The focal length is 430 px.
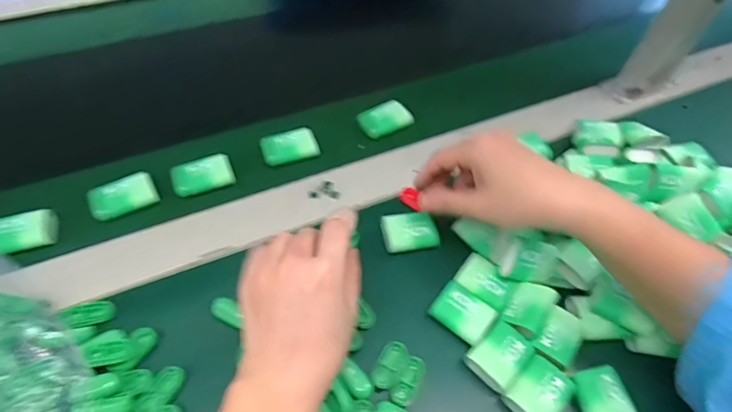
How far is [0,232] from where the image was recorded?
35.2 centimetres

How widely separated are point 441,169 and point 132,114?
54.0cm

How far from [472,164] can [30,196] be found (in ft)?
1.334

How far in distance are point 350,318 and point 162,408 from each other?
140 mm

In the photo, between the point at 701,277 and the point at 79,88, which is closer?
the point at 701,277

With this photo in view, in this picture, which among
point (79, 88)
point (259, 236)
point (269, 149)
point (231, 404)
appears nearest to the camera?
point (231, 404)

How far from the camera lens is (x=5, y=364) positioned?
10.63 inches

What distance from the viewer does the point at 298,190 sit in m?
0.408

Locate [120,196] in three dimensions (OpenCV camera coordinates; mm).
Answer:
(-219, -9, 383)

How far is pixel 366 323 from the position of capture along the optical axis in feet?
1.092

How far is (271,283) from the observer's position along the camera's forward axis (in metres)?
0.260

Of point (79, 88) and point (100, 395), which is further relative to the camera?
point (79, 88)

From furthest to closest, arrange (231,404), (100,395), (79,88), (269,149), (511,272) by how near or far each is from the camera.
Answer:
(79,88), (269,149), (511,272), (100,395), (231,404)

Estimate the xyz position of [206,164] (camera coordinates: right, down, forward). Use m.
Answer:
(-0.152, -0.039, 0.408)

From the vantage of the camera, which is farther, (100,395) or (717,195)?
(717,195)

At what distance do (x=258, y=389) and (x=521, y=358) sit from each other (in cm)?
18.9

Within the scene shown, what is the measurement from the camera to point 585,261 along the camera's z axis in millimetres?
338

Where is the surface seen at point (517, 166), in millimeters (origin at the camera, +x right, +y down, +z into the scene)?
(107, -28, 303)

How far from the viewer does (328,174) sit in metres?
0.421

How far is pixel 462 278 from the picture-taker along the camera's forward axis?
35.3 centimetres

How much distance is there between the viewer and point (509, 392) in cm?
30.1

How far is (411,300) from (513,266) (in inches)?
3.35

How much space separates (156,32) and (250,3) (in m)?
0.147
